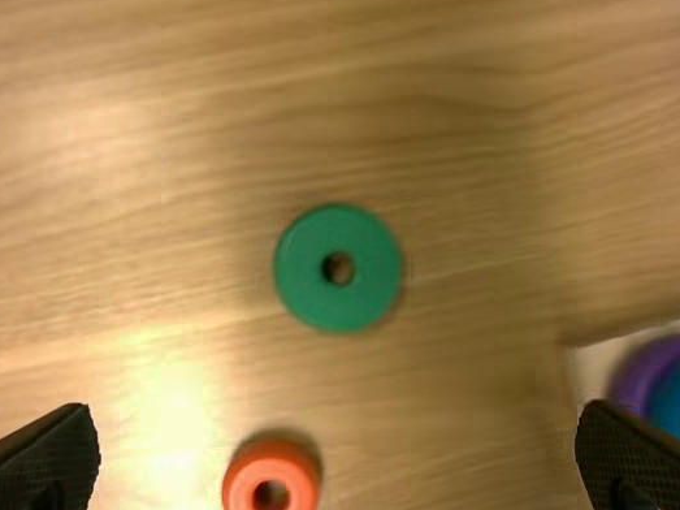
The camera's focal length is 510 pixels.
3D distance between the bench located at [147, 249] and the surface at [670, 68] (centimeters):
28
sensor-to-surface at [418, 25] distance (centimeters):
25
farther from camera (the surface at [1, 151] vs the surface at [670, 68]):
surface at [670, 68]
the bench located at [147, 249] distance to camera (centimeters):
23
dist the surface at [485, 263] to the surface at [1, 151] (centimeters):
23
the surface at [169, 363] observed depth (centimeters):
23
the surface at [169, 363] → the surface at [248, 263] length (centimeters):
6
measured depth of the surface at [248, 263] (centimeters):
24
